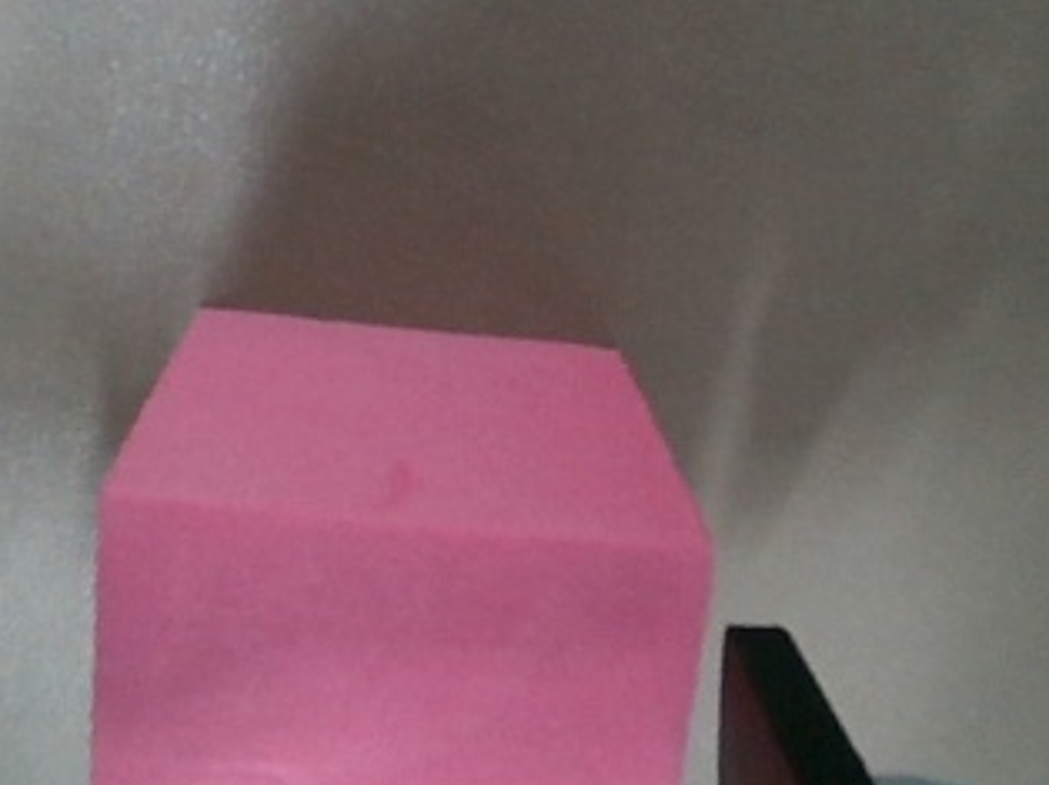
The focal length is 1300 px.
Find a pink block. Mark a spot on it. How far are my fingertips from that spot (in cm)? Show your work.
Where the fingertips would meet: at (353, 694), depth ≈ 16.4 cm
Pink block: at (405, 559), depth ≈ 12.4 cm
Ahead = object depth - fingertip depth = 12.4 - 16.4 = -4.0 cm
Right of the fingertips ≈ 0.8 cm
Down from the fingertips ≈ -2.8 cm
Straight-line distance = √(ahead² + right² + down²) = √((-4.0)² + 0.8² + (-2.8)²) = 4.9 cm
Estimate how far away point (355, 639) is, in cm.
12.5
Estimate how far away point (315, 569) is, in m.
0.124
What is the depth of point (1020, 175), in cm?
17.8
